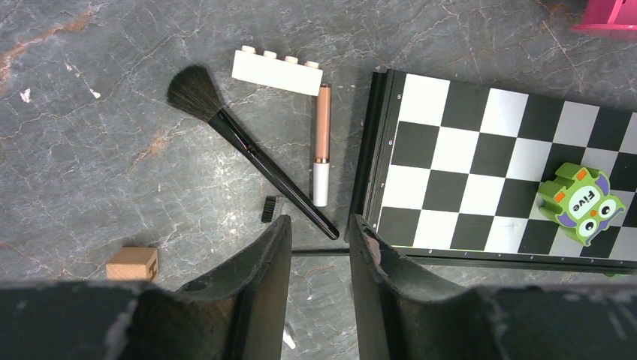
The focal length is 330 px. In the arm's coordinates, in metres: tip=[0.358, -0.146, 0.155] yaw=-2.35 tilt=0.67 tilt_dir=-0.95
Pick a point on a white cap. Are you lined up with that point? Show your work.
White cap: pixel (321, 168)
Going straight down, the gripper lands at: (298, 166)
Error right in the picture ≈ 0.019 m
Error up in the picture ≈ -0.001 m
Picture right, in the arm's axes = (cos(yaw), sin(yaw)) = (cos(-2.35), sin(-2.35)) = (-0.703, -0.711)
Picture up, in the arm's axes = (-sin(yaw), cos(yaw)) = (0.711, -0.703)
Move = error right × picture right + error up × picture up = 0.019 × (-0.703, -0.711) + (-0.001) × (0.711, -0.703) = (-0.014, -0.013) m
Goal = tip + move = (0.358, -0.146) + (-0.014, -0.013) = (0.344, -0.159) m
Length of the move = √((-0.014)² + (-0.013)²) = 0.019 m
Lined up (within 0.02 m)? 0.019 < 0.02, so yes
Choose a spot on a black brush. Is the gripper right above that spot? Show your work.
Black brush: pixel (191, 95)
Going straight down, the gripper lands at: (298, 166)
Error right in the picture ≈ -0.080 m
Error up in the picture ≈ 0.060 m
Picture right, in the arm's axes = (cos(yaw), sin(yaw)) = (cos(-2.35), sin(-2.35)) = (-0.703, -0.711)
Picture up, in the arm's axes = (-sin(yaw), cos(yaw)) = (0.711, -0.703)
Move = error right × picture right + error up × picture up = -0.080 × (-0.703, -0.711) + 0.060 × (0.711, -0.703) = (0.099, 0.015) m
Goal = tip + move = (0.358, -0.146) + (0.099, 0.015) = (0.457, -0.131) m
Length of the move = √(0.099² + 0.015²) = 0.100 m
Lined up (within 0.02 m)? 0.100 ≥ 0.02, so no
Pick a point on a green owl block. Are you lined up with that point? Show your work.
Green owl block: pixel (582, 206)
Going straight down, the gripper lands at: (298, 166)
Error right in the picture ≈ 0.241 m
Error up in the picture ≈ -0.033 m
Picture right, in the arm's axes = (cos(yaw), sin(yaw)) = (cos(-2.35), sin(-2.35)) = (-0.703, -0.711)
Picture up, in the arm's axes = (-sin(yaw), cos(yaw)) = (0.711, -0.703)
Move = error right × picture right + error up × picture up = 0.241 × (-0.703, -0.711) + (-0.033) × (0.711, -0.703) = (-0.193, -0.148) m
Goal = tip + move = (0.358, -0.146) + (-0.193, -0.148) = (0.165, -0.294) m
Length of the move = √((-0.193)² + (-0.148)²) = 0.243 m
Lined up (within 0.02 m)? 0.243 ≥ 0.02, so no
